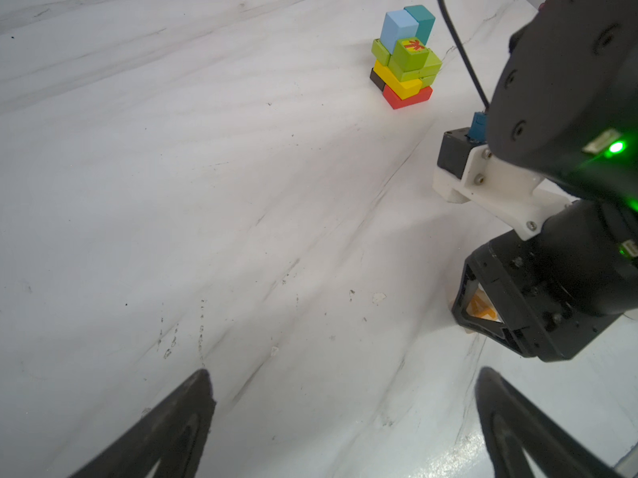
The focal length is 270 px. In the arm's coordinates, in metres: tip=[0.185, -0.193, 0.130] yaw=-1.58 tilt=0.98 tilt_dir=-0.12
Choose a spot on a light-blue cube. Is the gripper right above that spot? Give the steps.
Light-blue cube: pixel (401, 25)
Going straight down, the gripper lands at: (316, 389)
Offset right in the image ≈ 0.076 m
Offset up in the image ≈ 0.334 m
Image right, in the arm's axes = (cos(yaw), sin(yaw)) = (cos(-1.58), sin(-1.58)) = (-0.009, -1.000)
Image up, in the arm's axes = (-sin(yaw), cos(yaw)) = (1.000, -0.009)
Move = offset right × image right + offset up × image up = 0.076 × (-0.009, -1.000) + 0.334 × (1.000, -0.009) = (0.333, -0.079) m
Goal = tip + move = (0.185, -0.193) + (0.333, -0.079) = (0.518, -0.272) m
Length of the move = √(0.333² + (-0.079)²) = 0.342 m
Lined up (within 0.02 m)? 0.342 ≥ 0.02, so no
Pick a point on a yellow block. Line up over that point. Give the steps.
Yellow block: pixel (406, 89)
Going straight down, the gripper lands at: (316, 389)
Offset right in the image ≈ 0.096 m
Offset up in the image ≈ 0.302 m
Image right, in the arm's axes = (cos(yaw), sin(yaw)) = (cos(-1.58), sin(-1.58)) = (-0.009, -1.000)
Image up, in the arm's axes = (-sin(yaw), cos(yaw)) = (1.000, -0.009)
Move = offset right × image right + offset up × image up = 0.096 × (-0.009, -1.000) + 0.302 × (1.000, -0.009) = (0.301, -0.099) m
Goal = tip + move = (0.185, -0.193) + (0.301, -0.099) = (0.486, -0.292) m
Length of the move = √(0.301² + (-0.099)²) = 0.317 m
Already lined up (within 0.02 m)? 0.317 ≥ 0.02, so no
